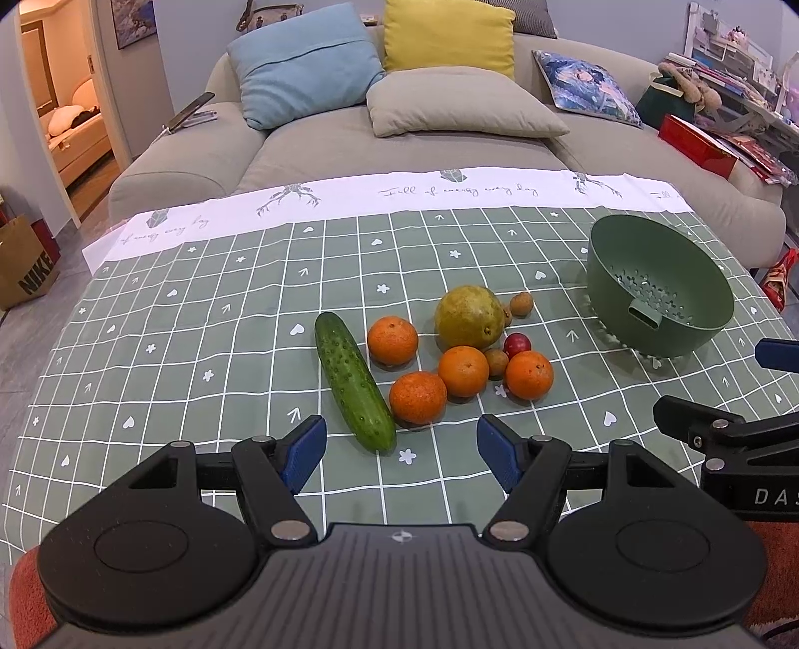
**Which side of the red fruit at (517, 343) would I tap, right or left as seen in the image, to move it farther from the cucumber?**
left

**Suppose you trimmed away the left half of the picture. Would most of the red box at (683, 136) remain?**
yes

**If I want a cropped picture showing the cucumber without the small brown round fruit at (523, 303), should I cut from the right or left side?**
right

